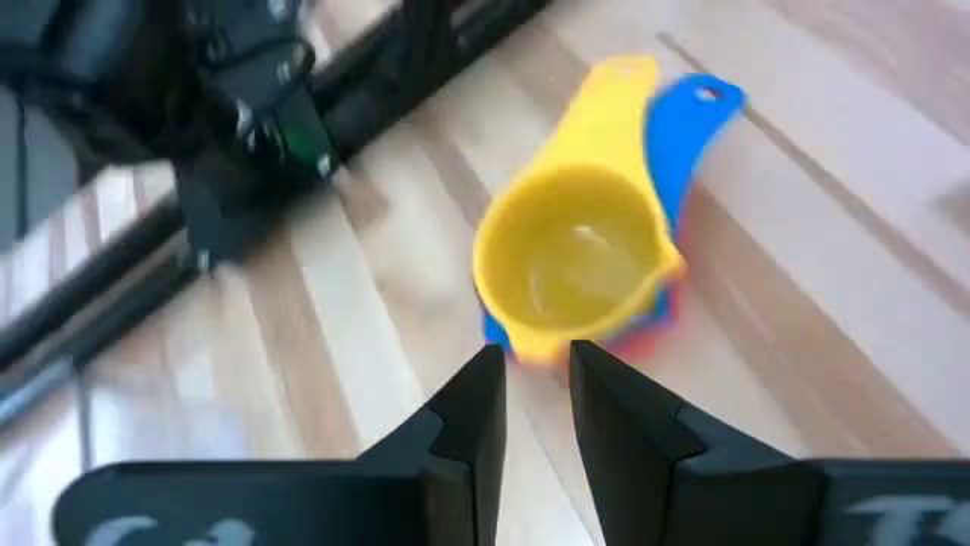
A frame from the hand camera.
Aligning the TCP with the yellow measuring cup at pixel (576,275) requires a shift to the right.
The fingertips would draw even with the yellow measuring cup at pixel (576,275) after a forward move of 131 mm.
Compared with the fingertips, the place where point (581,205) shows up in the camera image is higher.
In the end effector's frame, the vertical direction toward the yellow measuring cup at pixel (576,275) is down.
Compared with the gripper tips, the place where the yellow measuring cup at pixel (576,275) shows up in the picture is higher.
